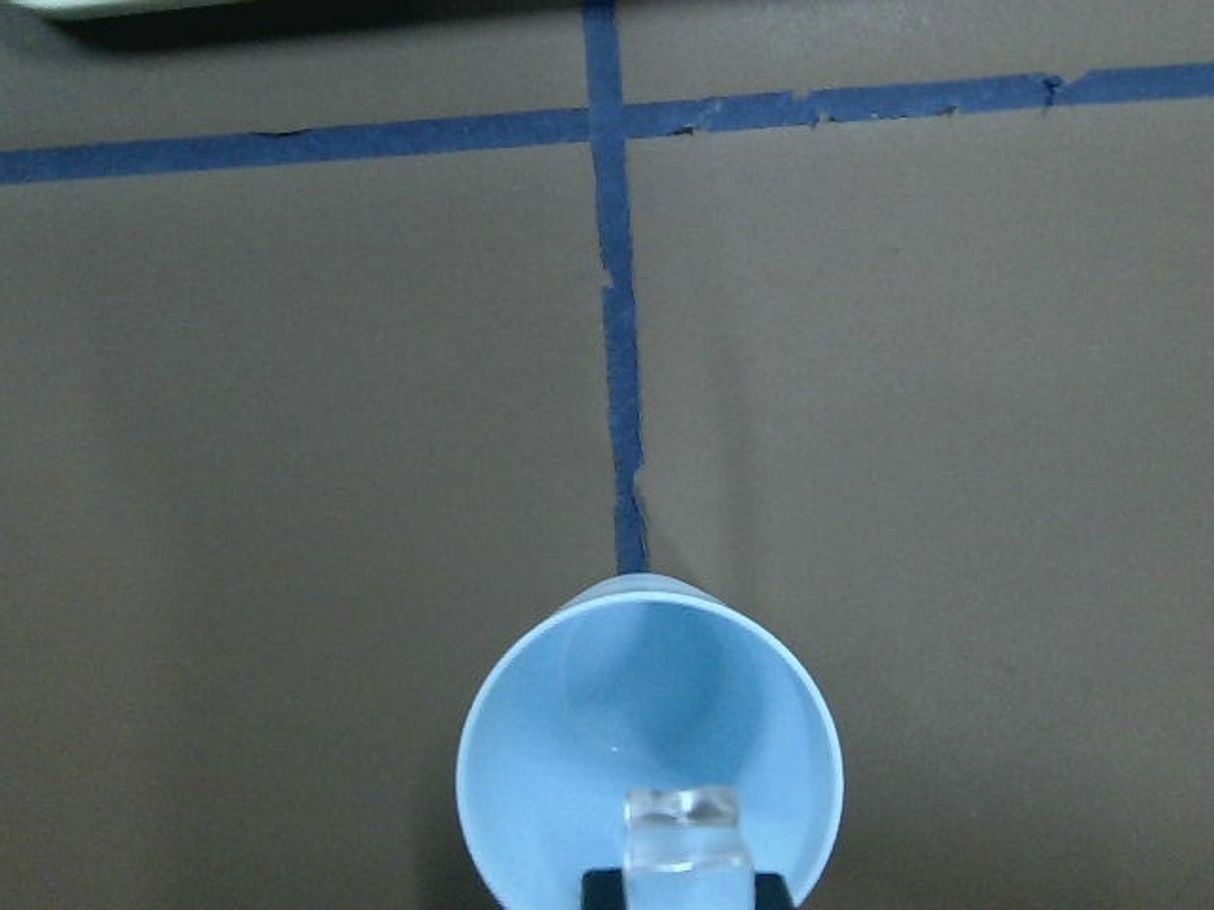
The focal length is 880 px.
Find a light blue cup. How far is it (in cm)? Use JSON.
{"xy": [651, 687], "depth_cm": 24.6}
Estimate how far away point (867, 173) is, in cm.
24.9
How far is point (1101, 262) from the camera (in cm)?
24.9
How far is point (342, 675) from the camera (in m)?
0.259
